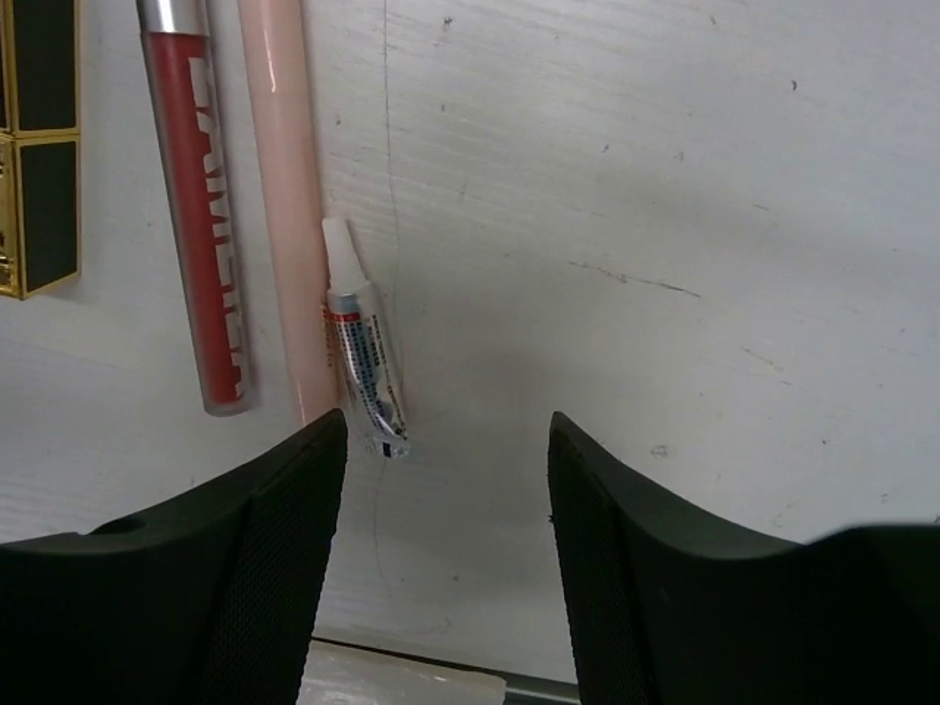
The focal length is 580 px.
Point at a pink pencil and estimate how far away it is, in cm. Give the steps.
Pixel: (272, 22)
Edges: (266, 212), (320, 206)
Span in pixels = sqrt((320 - 266)**2 + (212 - 206)**2) = 54 px
True span ~ 1.3 cm
Distance from the camera = focal length * true span / span in pixels = 580 * 1.3 / 54 = 14.0 cm
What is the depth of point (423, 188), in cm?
14.4
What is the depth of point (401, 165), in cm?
14.2
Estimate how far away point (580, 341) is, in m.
0.162
